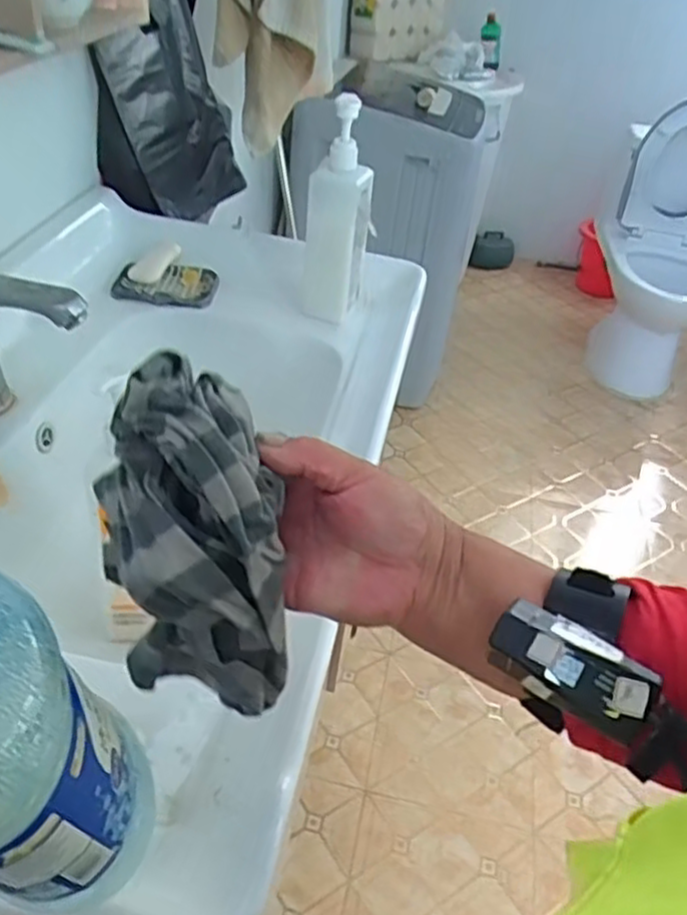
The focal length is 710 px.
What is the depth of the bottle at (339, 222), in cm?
77.1
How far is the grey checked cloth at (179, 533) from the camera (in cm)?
34.3
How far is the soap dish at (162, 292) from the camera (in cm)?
85.9
